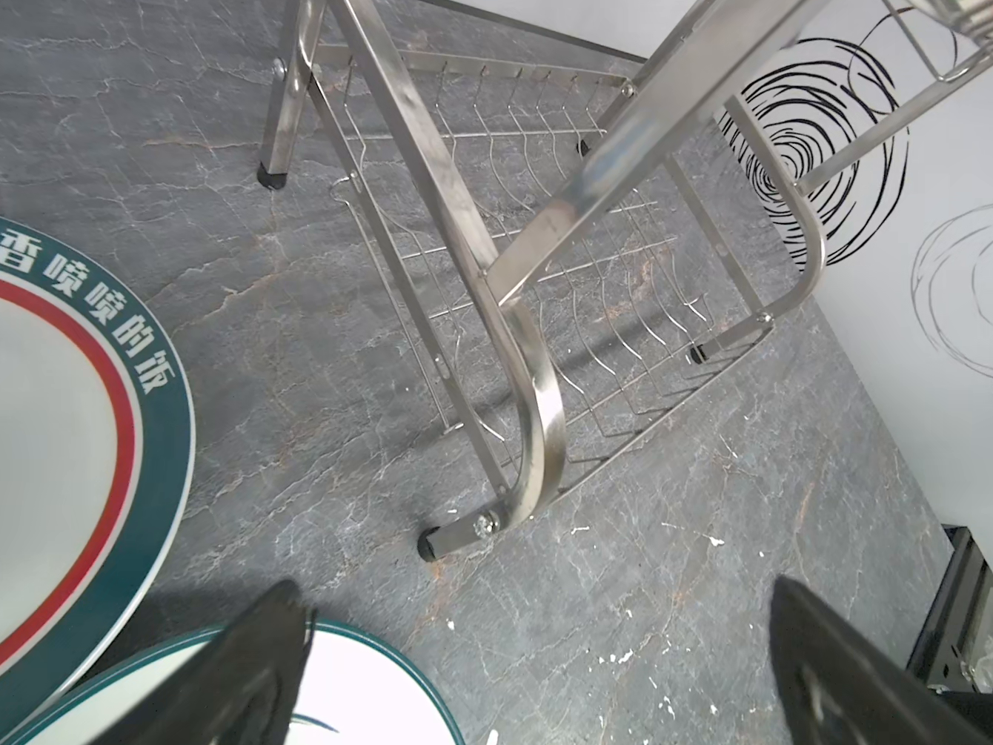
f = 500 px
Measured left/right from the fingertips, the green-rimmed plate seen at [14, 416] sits 21 cm left.
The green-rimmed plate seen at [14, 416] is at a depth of 20 cm.
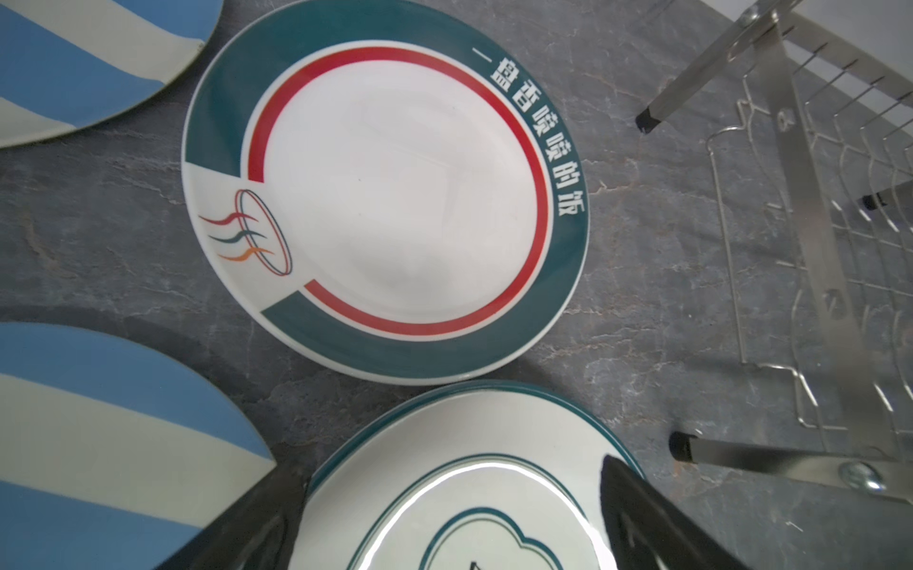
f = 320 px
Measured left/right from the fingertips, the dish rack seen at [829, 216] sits 18 cm right.
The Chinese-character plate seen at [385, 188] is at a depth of 17 cm.
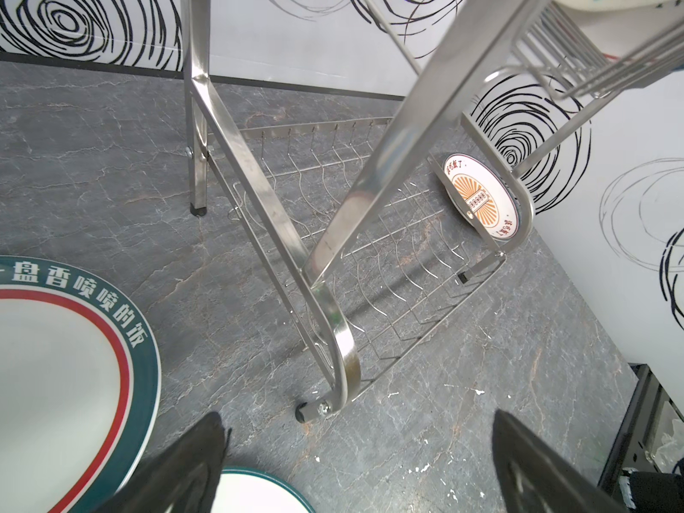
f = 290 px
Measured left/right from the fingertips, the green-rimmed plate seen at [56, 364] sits 22 cm left.
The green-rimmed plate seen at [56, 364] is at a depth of 21 cm.
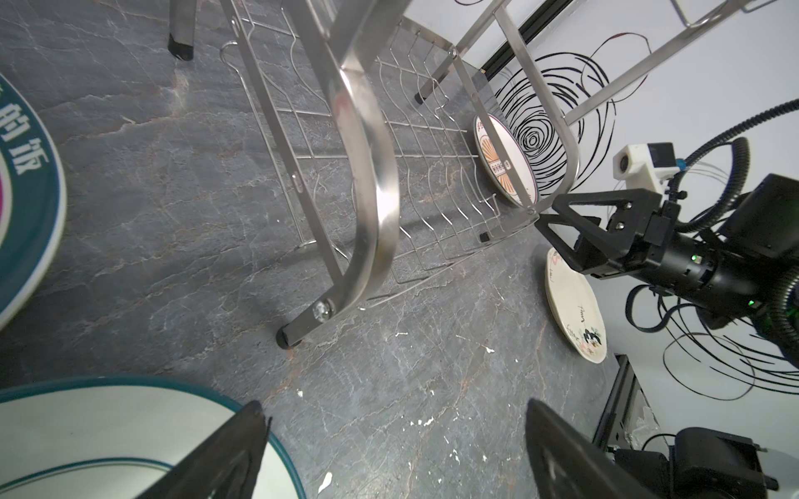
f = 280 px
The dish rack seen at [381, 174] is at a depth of 9 cm.
